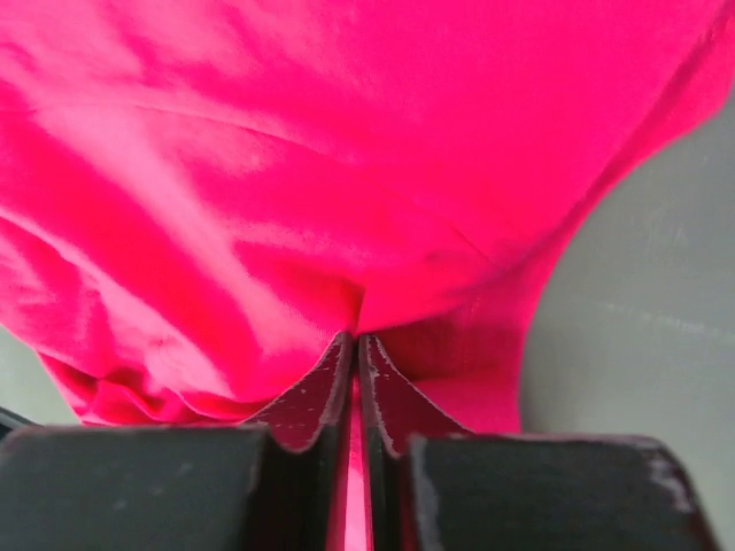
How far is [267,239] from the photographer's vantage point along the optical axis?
0.515ft

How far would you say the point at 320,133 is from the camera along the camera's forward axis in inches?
5.58

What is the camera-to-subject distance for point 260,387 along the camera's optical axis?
0.186 meters

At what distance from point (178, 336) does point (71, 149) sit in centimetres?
8.8

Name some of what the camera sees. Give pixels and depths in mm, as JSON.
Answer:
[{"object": "cloth", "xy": [322, 172], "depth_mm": 147}]

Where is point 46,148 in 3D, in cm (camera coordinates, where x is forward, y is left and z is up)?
(18.4, 13.3, 5.4)

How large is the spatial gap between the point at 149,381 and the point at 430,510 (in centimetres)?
22.1

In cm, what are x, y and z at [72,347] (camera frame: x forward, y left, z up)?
(21.7, 14.3, -3.3)

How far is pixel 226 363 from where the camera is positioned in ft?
0.602

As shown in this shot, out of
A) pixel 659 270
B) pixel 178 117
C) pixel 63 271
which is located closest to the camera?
pixel 659 270

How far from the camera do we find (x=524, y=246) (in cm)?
13.3

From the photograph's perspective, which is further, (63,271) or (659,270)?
(63,271)

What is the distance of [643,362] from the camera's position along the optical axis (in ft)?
0.446

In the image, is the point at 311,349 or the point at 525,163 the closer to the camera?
the point at 525,163

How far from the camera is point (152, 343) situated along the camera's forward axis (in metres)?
0.207

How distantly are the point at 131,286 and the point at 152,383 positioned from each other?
59mm

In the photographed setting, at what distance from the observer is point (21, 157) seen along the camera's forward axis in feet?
0.607

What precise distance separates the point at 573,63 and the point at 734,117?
4.0cm
